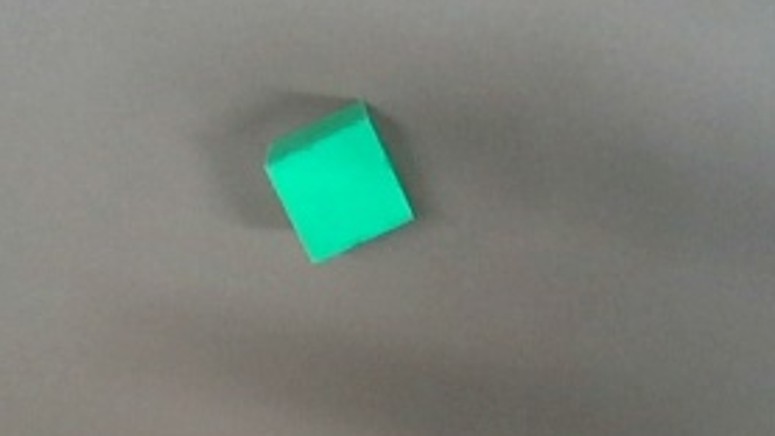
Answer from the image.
Question: Edge to edge, how wide is the small matte green cube?
Answer: The width across the small matte green cube works out to 1.3 in.

Question: Find the distance between the small matte green cube and the camera.
Answer: The small matte green cube is at a depth of 12.5 in.

